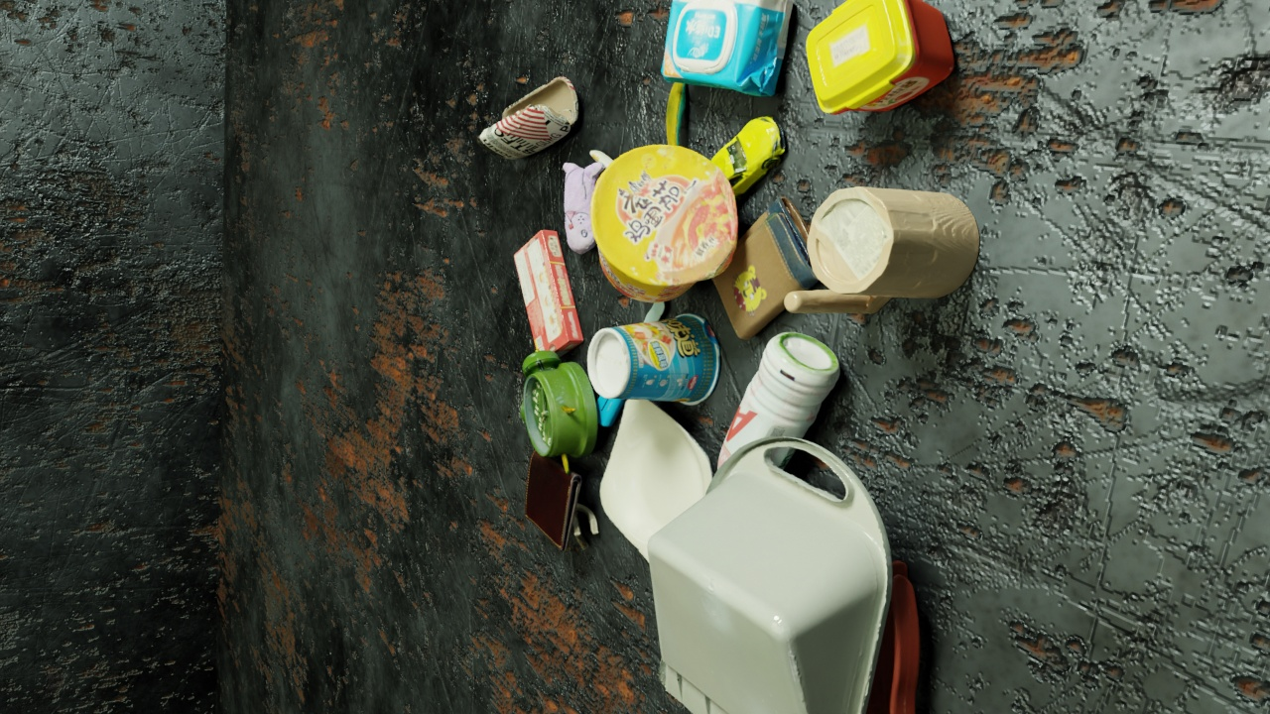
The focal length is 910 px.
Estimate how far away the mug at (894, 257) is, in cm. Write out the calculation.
Edge pixels: (806, 249), (979, 252)
True size ≈ 13.3 cm
Apparent size = √((979 − 806)² + (252 − 249)²) = 173 px
Distance from the camera = focal length × true size ÷ apparent size = 910 × 13.3 ÷ 173 = 70.0 cm
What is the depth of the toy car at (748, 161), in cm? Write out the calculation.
Edge pixels: (725, 175), (779, 127)
True size ≈ 6.9 cm
Apparent size = √((779 − 725)² + (175 − 127)²) = 72 px
Distance from the camera = focal length × true size ÷ apparent size = 910 × 6.9 ÷ 72 = 87.2 cm
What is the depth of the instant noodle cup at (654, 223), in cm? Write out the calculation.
Edge pixels: (661, 144), (661, 302)
True size ≈ 15.2 cm
Apparent size = 302 − 144 = 158 px
Distance from the camera = focal length × true size ÷ apparent size = 910 × 15.2 ÷ 158 = 87.5 cm
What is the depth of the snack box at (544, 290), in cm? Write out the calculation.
Edge pixels: (533, 236), (561, 352)
True size ≈ 15.2 cm
Apparent size = √((561 − 533)² + (352 − 236)²) = 119 px
Distance from the camera = focal length × true size ÷ apparent size = 910 × 15.2 ÷ 119 = 116.2 cm
